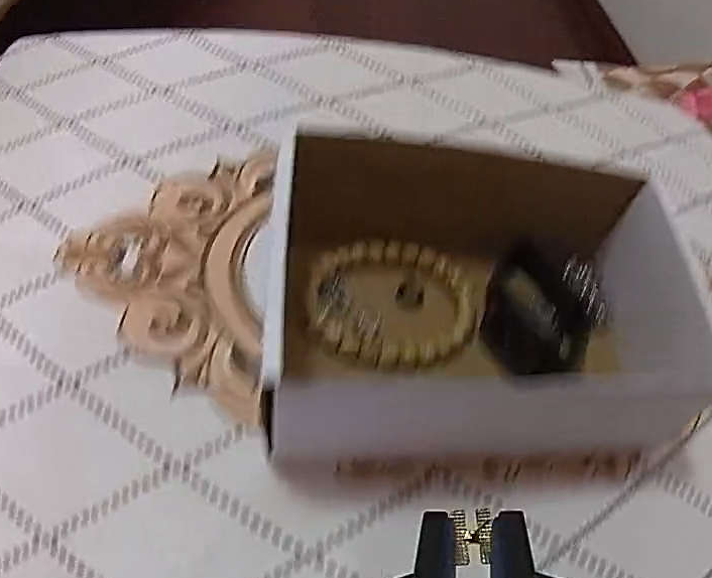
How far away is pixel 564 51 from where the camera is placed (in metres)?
1.397

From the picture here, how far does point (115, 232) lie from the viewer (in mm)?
299

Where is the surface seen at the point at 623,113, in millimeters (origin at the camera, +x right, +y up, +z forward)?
(204, 144, 441)

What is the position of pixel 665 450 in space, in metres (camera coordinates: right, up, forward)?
(0.150, -0.078, 0.267)

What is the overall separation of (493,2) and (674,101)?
0.805m

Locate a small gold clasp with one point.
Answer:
(468, 541)

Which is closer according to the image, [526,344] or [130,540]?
[130,540]

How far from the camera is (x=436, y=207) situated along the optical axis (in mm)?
293

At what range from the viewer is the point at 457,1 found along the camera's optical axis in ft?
4.757

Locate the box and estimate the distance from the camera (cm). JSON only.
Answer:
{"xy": [483, 424], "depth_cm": 21.8}

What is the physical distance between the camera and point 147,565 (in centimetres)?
20.9

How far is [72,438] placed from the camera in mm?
234

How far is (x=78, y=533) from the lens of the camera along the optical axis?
212mm

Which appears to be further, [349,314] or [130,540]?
[349,314]

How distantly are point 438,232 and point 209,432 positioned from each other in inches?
5.74

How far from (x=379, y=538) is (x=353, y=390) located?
0.077 m

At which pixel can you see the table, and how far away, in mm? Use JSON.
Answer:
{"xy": [60, 540], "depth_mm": 208}

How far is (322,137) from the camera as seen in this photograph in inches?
10.19

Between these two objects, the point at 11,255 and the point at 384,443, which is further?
the point at 11,255

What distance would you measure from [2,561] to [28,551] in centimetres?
1.3
